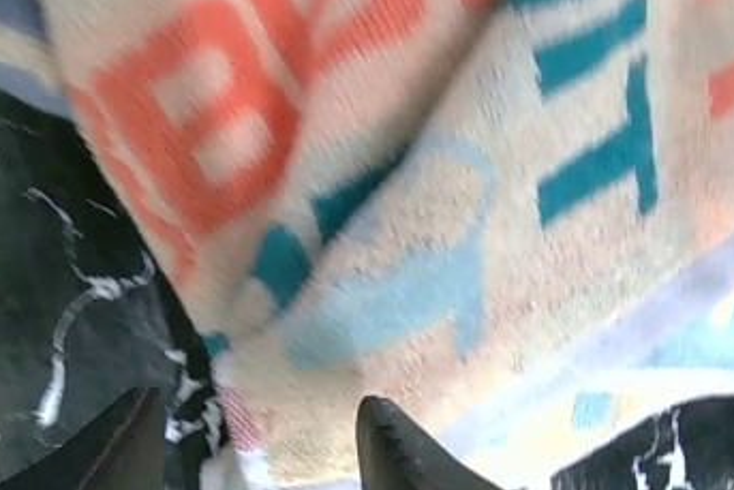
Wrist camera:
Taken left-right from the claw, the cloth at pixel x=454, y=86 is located 3.5cm to the right.
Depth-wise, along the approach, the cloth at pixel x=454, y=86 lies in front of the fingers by 4.7cm.
